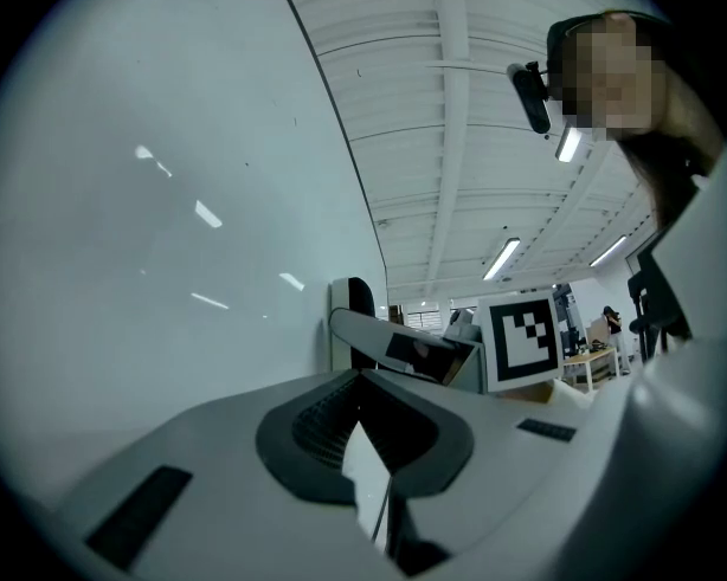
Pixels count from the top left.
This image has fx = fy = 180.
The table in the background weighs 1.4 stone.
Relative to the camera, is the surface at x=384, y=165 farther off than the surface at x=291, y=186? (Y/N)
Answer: Y
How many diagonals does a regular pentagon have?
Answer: Five diagonals
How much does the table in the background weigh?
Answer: 1.4 stone
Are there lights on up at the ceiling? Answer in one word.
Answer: Yes
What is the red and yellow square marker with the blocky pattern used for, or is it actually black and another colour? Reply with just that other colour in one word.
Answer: White
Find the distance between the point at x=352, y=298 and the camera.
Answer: approximately 182 millimetres
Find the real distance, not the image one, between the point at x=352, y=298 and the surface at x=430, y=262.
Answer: approximately 3038 millimetres
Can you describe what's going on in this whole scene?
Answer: A gripper with dark, ridged fingertips is seen up close beside a large, glossy white surface. A person leans in at the upper right, with their face blurred out, and a square black-and-white marker stands nearby. Behind them is a bright room with a white beamed ceiling, long lights, a table and another person in the distance.
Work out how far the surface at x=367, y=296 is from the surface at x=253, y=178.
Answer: approximately 144 millimetres
